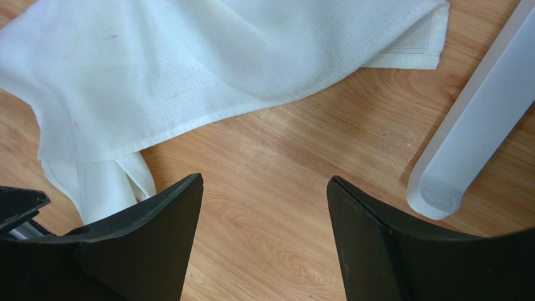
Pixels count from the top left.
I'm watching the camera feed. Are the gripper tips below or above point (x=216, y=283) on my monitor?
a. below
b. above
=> b.
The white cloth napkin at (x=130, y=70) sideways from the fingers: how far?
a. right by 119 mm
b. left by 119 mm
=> b.
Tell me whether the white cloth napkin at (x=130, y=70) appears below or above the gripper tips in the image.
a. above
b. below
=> a.
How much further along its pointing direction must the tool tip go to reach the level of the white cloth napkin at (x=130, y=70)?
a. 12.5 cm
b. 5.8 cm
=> a.
